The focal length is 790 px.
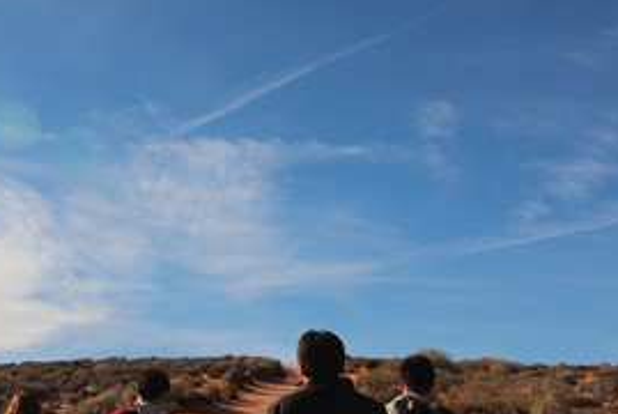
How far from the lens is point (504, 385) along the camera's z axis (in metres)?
30.0

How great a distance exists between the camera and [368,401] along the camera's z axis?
415 centimetres

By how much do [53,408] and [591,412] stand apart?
1758 centimetres

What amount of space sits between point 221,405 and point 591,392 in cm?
1406

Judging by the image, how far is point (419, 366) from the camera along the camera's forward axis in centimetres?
519

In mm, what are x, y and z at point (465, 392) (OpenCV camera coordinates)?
(4857, 5957, 25920)

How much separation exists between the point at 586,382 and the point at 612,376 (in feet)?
6.76

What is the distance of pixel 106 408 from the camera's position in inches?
957

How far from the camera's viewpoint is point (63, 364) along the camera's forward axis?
153 feet

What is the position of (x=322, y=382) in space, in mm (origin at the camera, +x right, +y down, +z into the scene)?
(57, 925, 4155)

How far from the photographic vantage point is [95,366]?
45341 millimetres

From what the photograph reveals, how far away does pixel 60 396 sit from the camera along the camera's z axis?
30.5 meters

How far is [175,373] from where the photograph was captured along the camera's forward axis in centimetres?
4077

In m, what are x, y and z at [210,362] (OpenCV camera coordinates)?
(-6.58, 10.23, 51.24)

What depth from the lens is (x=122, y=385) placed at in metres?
31.4
